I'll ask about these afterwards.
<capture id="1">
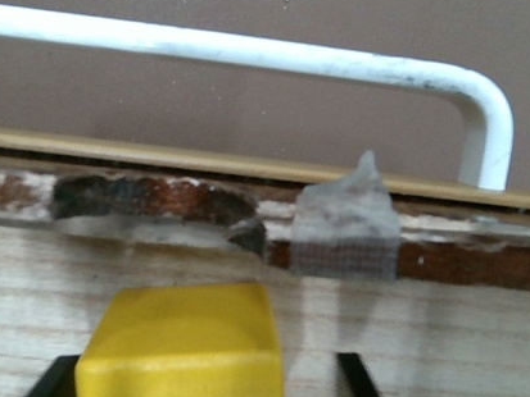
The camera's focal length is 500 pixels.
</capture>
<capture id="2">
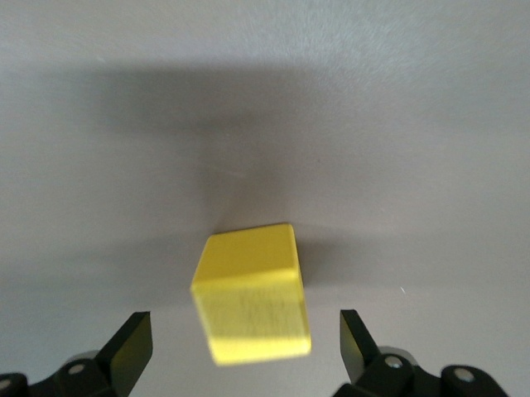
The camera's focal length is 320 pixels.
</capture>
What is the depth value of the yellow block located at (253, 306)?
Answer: Close to 143 mm.
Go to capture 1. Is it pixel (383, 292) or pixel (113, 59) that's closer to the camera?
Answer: That would be pixel (383, 292).
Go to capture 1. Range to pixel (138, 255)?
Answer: 154 mm.
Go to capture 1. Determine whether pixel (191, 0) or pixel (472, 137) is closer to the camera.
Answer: Pixel (472, 137).
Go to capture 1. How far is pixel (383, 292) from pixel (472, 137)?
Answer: ~60 mm
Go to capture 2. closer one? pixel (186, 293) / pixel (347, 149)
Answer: Pixel (347, 149), I think.
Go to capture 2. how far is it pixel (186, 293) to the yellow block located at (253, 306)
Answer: It's about 76 mm.
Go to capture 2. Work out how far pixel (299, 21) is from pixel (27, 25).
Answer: Roughly 125 mm.
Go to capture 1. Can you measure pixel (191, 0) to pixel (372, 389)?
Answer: Best guess: 202 mm.
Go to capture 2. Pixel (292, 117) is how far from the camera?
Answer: Looks like 161 mm.
